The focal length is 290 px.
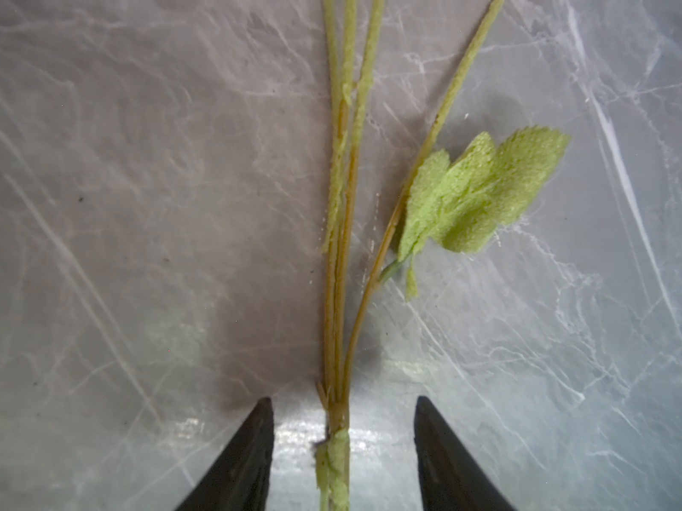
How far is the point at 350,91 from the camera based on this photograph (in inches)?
4.04

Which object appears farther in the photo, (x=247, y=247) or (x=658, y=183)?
(x=658, y=183)

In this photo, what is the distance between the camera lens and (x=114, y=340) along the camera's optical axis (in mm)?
95

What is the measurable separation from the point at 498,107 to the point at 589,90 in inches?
1.89

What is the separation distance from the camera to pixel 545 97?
4.74 inches

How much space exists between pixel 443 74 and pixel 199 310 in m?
0.122

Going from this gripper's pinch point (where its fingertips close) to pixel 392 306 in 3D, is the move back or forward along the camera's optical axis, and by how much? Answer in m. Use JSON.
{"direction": "forward", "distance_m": 0.019}

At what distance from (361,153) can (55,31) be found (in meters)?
0.098

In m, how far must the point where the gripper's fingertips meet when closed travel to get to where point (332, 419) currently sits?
0.017

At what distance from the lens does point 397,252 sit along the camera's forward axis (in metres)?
0.111

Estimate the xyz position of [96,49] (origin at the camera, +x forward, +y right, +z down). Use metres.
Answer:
(0.087, -0.074, -0.059)

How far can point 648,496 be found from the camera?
0.502ft

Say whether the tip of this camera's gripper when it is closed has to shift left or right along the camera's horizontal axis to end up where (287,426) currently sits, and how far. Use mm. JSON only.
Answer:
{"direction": "left", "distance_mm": 20}

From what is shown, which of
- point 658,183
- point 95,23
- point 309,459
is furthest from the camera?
point 658,183

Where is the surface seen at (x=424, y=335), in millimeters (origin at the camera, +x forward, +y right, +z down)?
(118, 34, 31)

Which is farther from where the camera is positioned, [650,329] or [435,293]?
[650,329]

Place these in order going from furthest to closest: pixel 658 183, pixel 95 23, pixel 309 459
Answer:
pixel 658 183 > pixel 309 459 > pixel 95 23

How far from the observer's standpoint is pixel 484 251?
120 mm

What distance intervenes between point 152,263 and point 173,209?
1.8 cm

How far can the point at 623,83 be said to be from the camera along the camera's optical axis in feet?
0.420

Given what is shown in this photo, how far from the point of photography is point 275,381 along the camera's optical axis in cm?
10.6

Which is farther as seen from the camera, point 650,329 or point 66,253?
point 650,329

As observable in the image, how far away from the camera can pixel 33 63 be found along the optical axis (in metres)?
0.084

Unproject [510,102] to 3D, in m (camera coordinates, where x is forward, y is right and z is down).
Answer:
(0.117, 0.071, -0.060)

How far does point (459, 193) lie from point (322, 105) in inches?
2.32

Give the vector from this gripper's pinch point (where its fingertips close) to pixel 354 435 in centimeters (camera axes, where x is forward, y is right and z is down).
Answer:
(2.0, 0.5, 1.8)

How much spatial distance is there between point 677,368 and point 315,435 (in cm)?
19.2
